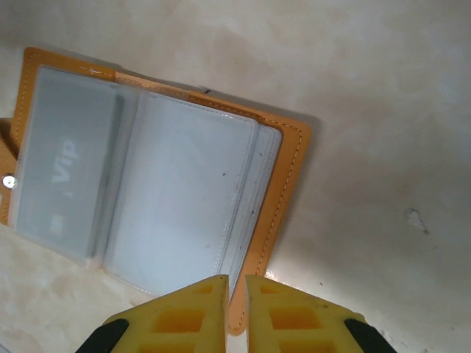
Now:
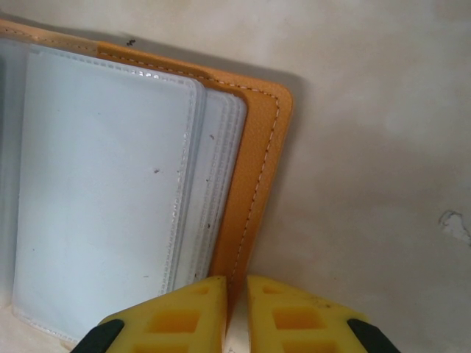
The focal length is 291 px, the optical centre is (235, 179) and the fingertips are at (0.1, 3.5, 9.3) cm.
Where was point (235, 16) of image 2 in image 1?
[277, 80]
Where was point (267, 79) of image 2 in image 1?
[296, 119]
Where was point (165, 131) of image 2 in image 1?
[232, 149]
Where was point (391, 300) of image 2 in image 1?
[373, 269]
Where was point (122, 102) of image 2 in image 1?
[205, 130]
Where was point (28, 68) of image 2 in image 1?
[139, 105]
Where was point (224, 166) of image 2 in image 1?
[266, 173]
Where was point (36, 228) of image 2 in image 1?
[136, 209]
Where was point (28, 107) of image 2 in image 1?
[141, 129]
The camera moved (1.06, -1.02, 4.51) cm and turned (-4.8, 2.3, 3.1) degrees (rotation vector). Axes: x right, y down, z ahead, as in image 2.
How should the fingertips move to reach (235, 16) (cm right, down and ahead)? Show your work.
Same point in image 1: (277, 80)
Lens distortion: small
With the camera's turn undone = (277, 80) rotated by (4.8, -2.3, -3.1) degrees = (260, 51)
Disparity in y = 51 − 16 = 35 px
Pixels from centre = 51 − 179 = -128 px
Depth = (focal length × move down − pixels from centre × move ahead) / disparity = (291 × (-1.02) − (-128) × 4.51) / 35 = (-296.82 − (-577.28)) / 35 = 280.46 / 35 = 8.0 cm
Right of the camera = (x − centre x) × depth / focal length = (235 − 235) × 8.0 / 291 = 0.0 cm
Down from the camera = (y − centre y) × depth / focal length = (16 − 179) × 8.0 / 291 = -4.5 cm
From the fingertips = (right, down, depth) − fingertips = (0.0, -4.5, 8.0) − (0.1, 3.5, 9.3) = (-0.1, -8.0, -1.3) cm
Between the fingers? no
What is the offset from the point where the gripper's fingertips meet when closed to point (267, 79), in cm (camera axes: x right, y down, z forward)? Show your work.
Same point in image 1: (296, 119)
Lens distortion: small
With the camera's turn undone = (296, 119) rotated by (4.8, -2.3, -3.1) degrees = (281, 91)
Disparity in x = 281 − 267 = 14 px
Pixels from centre = 281 − 235 = 46 px
Depth = (focal length × move right − pixels from centre × move ahead) / disparity = (291 × 1.06 − 46 × 4.51) / 14 = (308.46 − 207.46) / 14 = 101 / 14 = 7.2 cm
Right of the camera = (x − centre x) × depth / focal length = (267 − 235) × 7.2 / 291 = 0.8 cm
Down from the camera = (y − centre y) × depth / focal length = (79 − 179) × 7.2 / 291 = -2.5 cm
From the fingertips = (right, down, depth) − fingertips = (0.8, -2.5, 7.2) − (0.1, 3.5, 9.3) = (0.7, -6.0, -2.1) cm
Between the fingers? no
